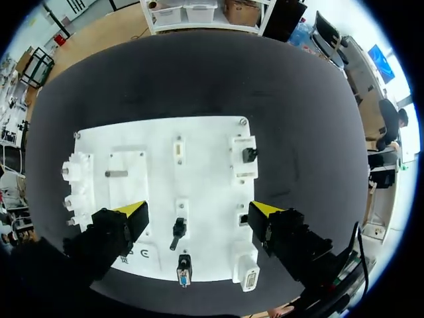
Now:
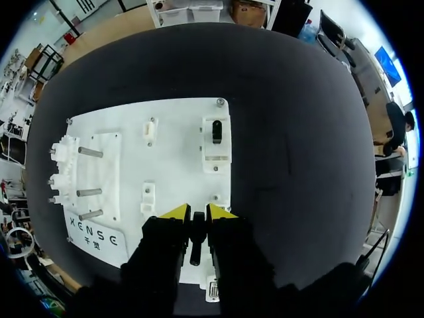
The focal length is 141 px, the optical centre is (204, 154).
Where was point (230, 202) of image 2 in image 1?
hidden
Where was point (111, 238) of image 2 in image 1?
[142, 251]
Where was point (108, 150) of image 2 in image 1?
[134, 169]
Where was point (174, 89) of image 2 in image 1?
[195, 105]
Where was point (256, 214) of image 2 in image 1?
hidden
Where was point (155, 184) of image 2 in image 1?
[188, 199]
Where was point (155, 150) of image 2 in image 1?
[185, 168]
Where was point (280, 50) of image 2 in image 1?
[287, 62]
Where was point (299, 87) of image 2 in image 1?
[304, 100]
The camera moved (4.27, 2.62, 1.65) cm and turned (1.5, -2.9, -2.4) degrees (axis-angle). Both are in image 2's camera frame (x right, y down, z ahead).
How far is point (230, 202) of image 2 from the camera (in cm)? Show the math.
Same point in image 1: hidden, so can't triangulate
Depth by eye ≈ 15.6 cm
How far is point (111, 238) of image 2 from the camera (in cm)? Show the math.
Same point in image 1: (142, 251)
Lens distortion: too large to triangulate
Depth by eye ≈ 14.2 cm
